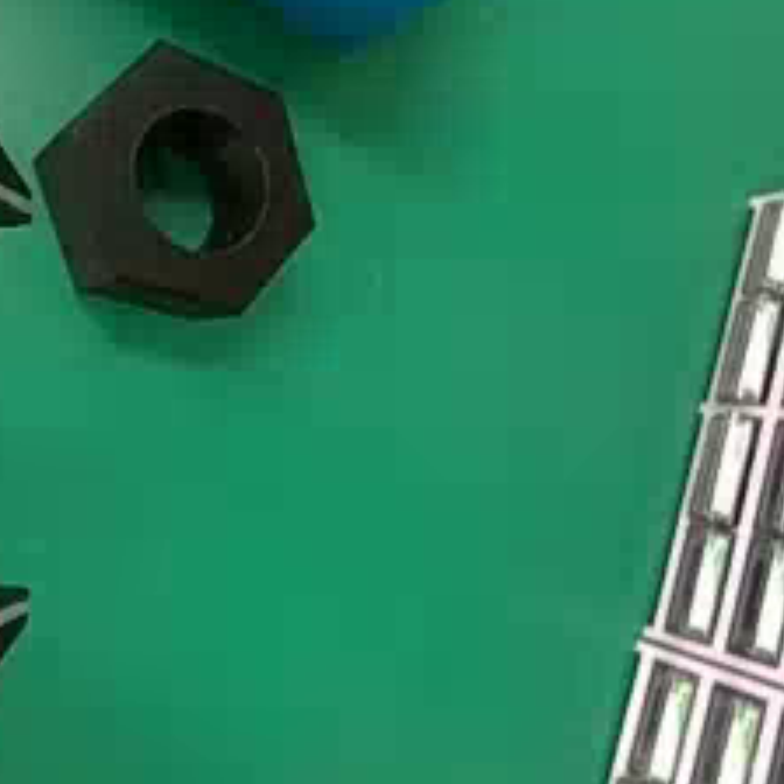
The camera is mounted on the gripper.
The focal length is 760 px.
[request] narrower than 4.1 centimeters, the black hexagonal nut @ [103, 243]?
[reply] No.
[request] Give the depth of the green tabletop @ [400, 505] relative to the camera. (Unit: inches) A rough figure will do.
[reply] 15 inches.
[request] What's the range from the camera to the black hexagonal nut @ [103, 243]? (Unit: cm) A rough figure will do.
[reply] 25 centimeters.
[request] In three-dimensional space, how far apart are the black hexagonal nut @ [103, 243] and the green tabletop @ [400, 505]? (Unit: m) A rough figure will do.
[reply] 0.20 meters.
